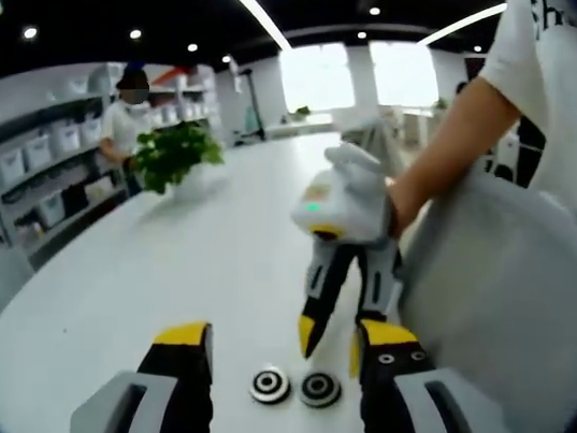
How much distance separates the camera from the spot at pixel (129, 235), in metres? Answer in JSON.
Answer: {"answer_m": 0.62}
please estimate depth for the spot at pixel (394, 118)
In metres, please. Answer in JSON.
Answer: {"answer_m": 4.26}
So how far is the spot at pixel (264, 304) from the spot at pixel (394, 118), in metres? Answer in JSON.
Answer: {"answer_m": 5.11}
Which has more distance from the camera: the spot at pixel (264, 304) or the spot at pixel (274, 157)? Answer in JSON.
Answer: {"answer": "spot at pixel (274, 157)"}
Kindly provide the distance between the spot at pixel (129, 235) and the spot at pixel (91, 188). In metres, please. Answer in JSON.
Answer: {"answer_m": 1.81}
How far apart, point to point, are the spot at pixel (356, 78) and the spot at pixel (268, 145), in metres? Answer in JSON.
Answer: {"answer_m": 4.00}
